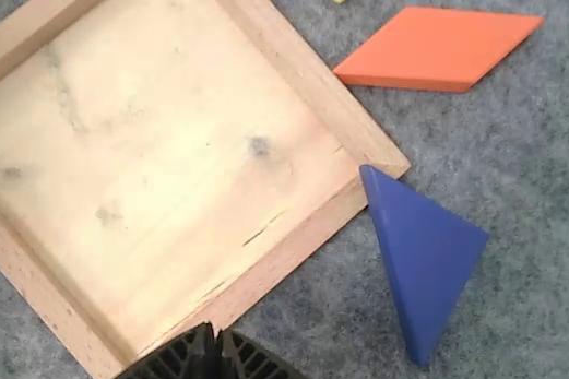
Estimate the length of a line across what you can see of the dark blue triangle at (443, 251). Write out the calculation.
Physical span ~ 3.4 cm
Edges: (385, 267), (488, 240)
Apparent span = sqrt((488 - 385)**2 + (267 - 240)**2) = 106 px
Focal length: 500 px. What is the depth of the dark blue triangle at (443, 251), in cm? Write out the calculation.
Depth = focal length * physical span / apparent span = 500 * 3.4 / 106 = 16.0 cm
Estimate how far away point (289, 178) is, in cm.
16.9
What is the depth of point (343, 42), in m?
0.176
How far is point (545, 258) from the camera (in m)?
0.173
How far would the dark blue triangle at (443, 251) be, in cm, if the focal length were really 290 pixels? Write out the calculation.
Depth = focal length * physical span / apparent span = 290 * 3.4 / 106 = 9.3 cm
